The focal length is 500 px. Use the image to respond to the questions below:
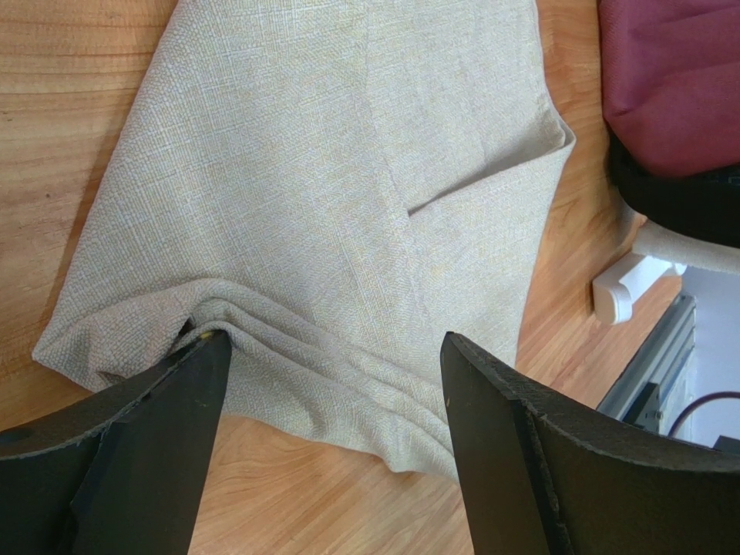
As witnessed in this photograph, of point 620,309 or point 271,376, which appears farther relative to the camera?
point 620,309

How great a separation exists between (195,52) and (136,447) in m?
0.109

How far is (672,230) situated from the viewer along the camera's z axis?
0.405m

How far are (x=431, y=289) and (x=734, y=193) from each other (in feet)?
0.822

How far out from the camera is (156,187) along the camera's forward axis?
135 mm

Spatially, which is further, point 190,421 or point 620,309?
point 620,309

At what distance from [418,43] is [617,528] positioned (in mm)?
207

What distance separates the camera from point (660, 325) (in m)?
0.599

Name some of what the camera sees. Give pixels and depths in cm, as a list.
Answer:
- maroon garment [713,68]: 36.3 cm
- napkin [344,173]: 18.7 cm

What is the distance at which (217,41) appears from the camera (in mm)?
143

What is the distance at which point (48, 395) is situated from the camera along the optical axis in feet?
0.399

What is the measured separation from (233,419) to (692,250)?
0.377m

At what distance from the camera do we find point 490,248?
261mm

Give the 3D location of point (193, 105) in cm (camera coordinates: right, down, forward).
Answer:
(-5.1, -4.9, 14.0)

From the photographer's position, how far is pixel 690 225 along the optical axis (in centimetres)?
37.8

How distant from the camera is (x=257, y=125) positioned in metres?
0.157

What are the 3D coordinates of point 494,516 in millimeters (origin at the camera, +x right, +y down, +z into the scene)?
(25, 48, 101)

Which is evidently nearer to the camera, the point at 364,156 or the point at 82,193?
the point at 82,193
